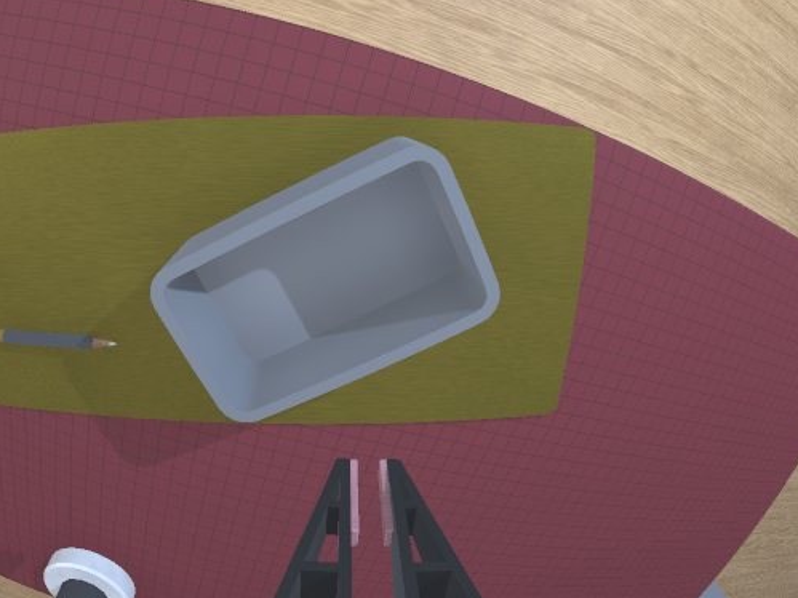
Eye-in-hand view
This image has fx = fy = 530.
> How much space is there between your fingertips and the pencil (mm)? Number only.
273
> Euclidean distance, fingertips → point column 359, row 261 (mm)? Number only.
186
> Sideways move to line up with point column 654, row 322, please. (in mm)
228 right
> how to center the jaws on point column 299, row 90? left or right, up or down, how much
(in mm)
33 left / 114 up
